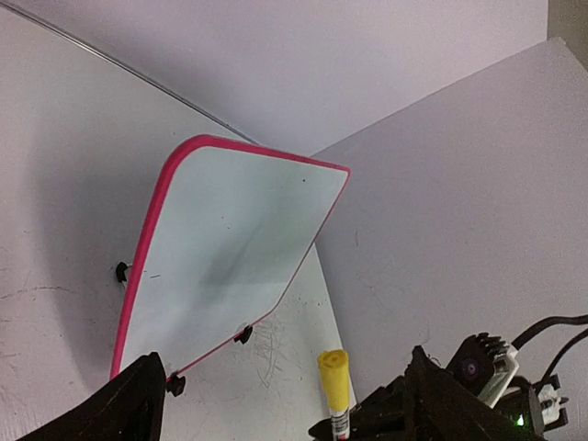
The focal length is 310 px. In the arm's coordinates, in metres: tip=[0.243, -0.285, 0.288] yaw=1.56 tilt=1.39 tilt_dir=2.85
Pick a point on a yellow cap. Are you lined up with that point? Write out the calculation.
Yellow cap: pixel (333, 362)
Where the gripper would land if lowered vertically: (43, 386)
Offset right in the image ~ 0.030 m
Offset up in the image ~ 0.010 m
Image right, in the arm's axes = (cos(yaw), sin(yaw)) = (cos(1.56), sin(1.56)) = (0.011, 1.000)
Image up, in the arm's axes = (-sin(yaw), cos(yaw)) = (-1.000, 0.011)
Move = offset right * image right + offset up * image up = 0.030 * (0.011, 1.000) + 0.010 * (-1.000, 0.011) = (-0.010, 0.030) m
Goal = tip + move = (0.243, -0.285) + (-0.010, 0.030) = (0.233, -0.255) m
Distance to move = sqrt((-0.010)**2 + 0.030**2) = 0.032 m
Lined up (within 0.02 m)? 0.032 >= 0.02, so no
